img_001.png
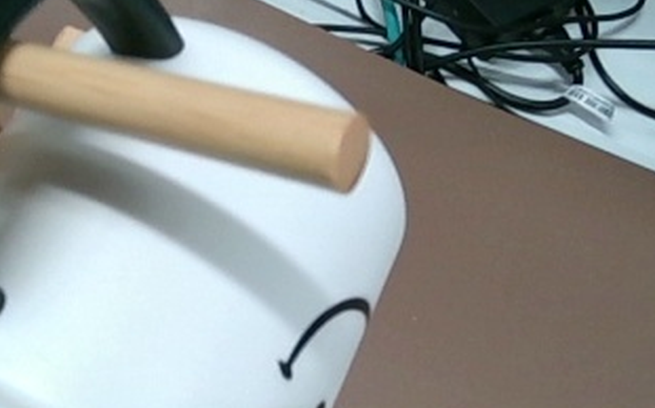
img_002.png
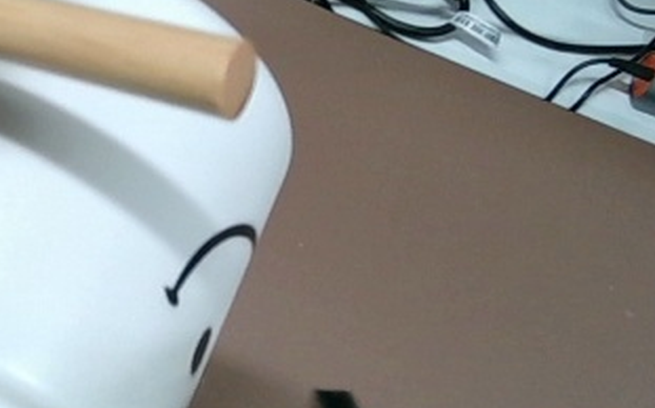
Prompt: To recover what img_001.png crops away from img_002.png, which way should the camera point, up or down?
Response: Down

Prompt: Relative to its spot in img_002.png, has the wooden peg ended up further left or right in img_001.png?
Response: Right

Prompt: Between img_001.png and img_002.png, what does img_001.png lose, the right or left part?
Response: Right

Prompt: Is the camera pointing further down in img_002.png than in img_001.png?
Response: Yes

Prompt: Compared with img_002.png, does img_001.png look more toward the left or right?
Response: Left

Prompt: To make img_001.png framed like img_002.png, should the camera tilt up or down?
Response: Down

